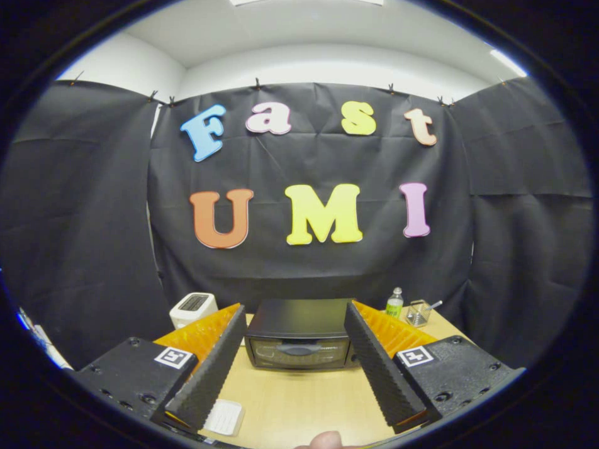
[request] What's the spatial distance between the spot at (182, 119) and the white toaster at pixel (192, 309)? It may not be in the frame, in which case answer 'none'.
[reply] distance from the spot at (182, 119) to the white toaster at pixel (192, 309) is roughly 1144 mm
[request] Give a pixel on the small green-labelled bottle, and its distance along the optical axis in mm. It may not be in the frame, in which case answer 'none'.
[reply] (394, 303), 644 mm
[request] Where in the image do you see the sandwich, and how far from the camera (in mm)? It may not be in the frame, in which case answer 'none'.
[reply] none
